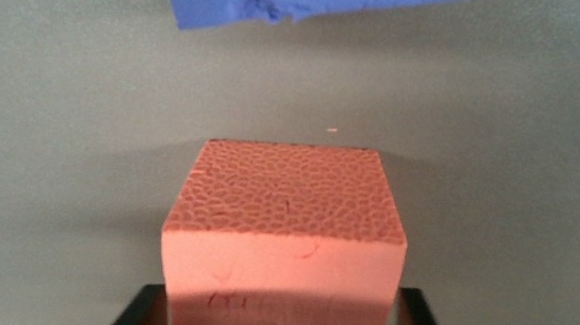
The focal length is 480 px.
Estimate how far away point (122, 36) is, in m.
0.15
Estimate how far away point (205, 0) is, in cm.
9.4
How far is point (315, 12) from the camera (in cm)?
9.6
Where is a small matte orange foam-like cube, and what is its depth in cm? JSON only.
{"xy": [285, 242], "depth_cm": 11.6}
